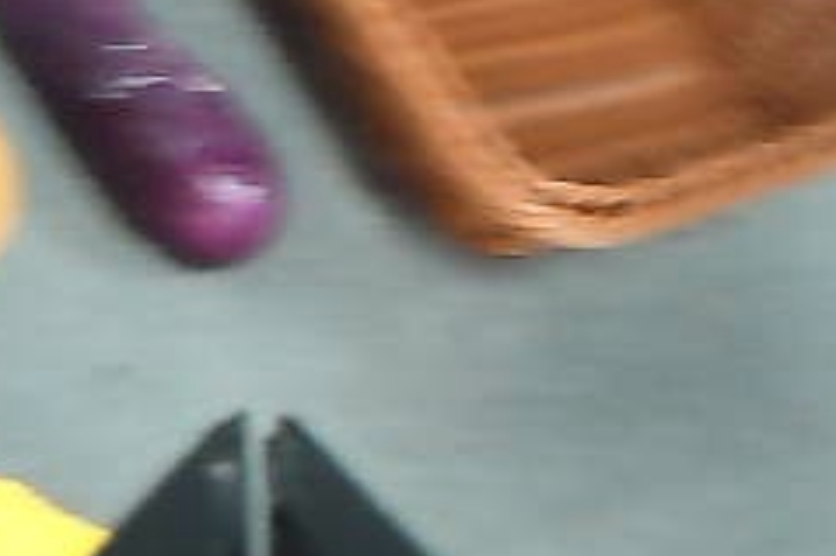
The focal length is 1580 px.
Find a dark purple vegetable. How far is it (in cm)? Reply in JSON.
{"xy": [166, 138], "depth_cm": 41.3}
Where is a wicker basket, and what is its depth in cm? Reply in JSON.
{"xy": [606, 22], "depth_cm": 54.1}
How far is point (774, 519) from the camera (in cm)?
43.8
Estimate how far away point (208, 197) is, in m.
0.410
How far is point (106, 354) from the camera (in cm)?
41.0
